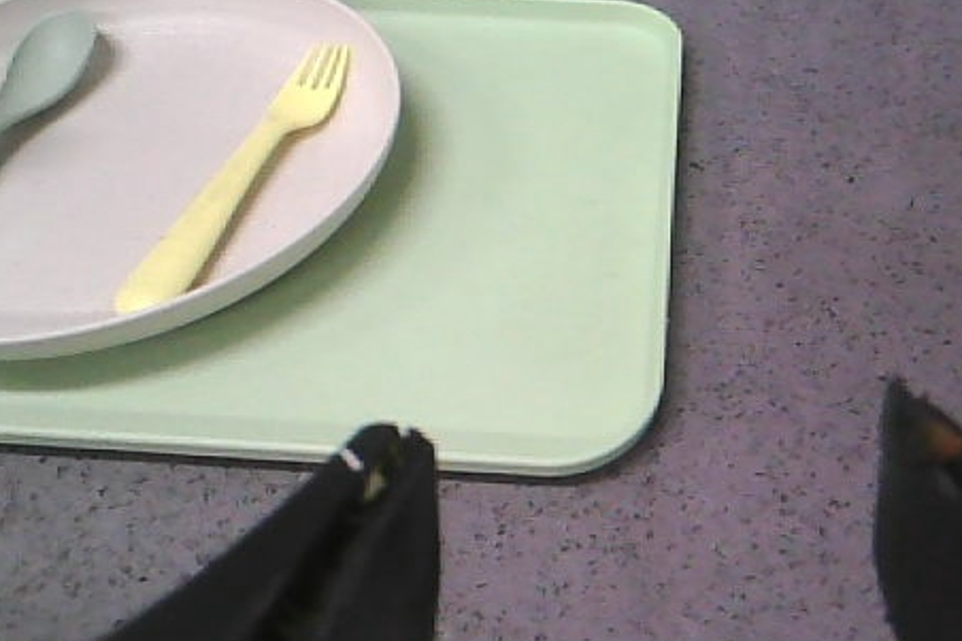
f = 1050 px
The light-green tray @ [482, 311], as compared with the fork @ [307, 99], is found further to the right in the image.
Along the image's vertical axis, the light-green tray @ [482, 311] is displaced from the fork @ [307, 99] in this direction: down.
